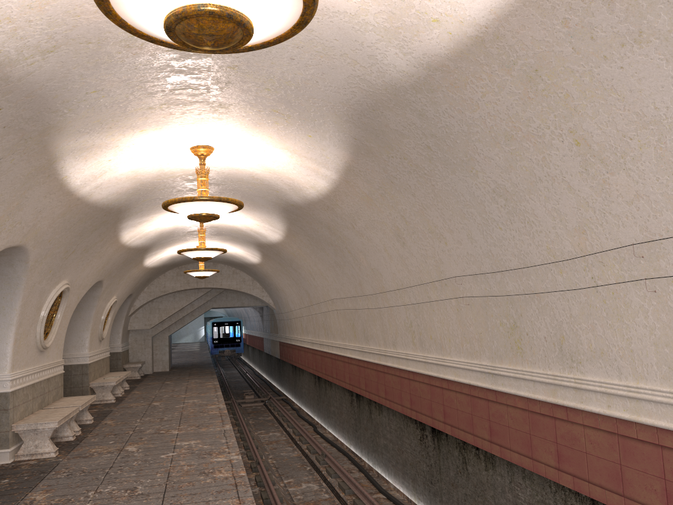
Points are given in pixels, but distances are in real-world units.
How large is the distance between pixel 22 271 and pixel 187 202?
278 cm

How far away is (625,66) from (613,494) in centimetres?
307

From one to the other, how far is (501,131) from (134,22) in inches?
106

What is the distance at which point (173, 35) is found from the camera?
2.64m

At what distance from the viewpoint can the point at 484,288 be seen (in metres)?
5.92

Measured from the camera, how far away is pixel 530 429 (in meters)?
5.39

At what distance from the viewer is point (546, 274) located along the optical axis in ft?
15.8

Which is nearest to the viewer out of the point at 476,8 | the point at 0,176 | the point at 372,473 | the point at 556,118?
the point at 476,8

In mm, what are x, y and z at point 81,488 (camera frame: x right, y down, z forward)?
(-2915, 2690, 6654)

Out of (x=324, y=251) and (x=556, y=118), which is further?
(x=324, y=251)

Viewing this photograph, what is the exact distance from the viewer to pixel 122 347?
2014 centimetres

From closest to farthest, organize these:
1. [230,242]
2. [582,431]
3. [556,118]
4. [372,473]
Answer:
[556,118] < [582,431] < [372,473] < [230,242]

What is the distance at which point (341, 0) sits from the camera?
3.88 meters

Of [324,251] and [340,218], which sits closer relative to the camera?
[340,218]

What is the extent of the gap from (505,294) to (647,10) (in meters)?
3.17

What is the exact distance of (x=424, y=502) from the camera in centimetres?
828

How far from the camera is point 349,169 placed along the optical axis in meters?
6.84

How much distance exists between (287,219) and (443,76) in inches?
262

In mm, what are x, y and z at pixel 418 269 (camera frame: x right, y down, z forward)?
(1038, 211, 7334)

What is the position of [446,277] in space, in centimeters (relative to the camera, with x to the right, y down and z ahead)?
(126, 28, 668)

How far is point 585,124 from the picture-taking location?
11.9ft

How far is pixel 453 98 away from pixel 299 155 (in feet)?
10.1
